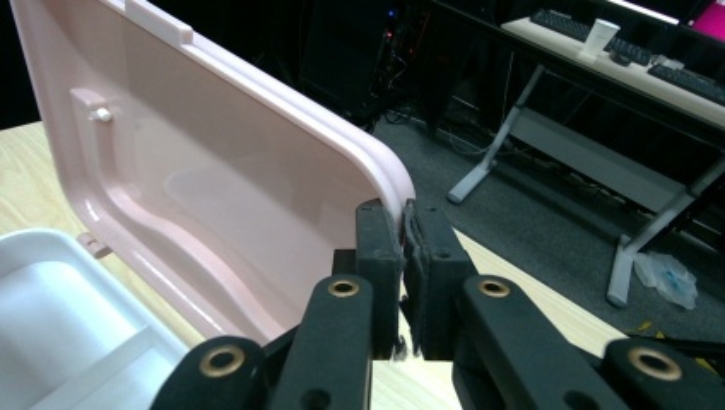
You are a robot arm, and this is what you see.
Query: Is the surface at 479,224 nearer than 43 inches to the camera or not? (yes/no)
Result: No
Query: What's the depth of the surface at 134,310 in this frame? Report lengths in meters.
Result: Maybe 0.216 meters.
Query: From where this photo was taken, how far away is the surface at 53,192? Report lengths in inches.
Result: Estimated at 16.4 inches.
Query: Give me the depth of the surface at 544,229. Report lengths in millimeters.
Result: That's 1693 millimeters.
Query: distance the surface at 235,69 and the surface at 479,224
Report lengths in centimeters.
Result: Roughly 156.9 centimeters in a straight line.
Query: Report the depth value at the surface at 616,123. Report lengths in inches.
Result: The surface at 616,123 sits about 66.4 inches away.
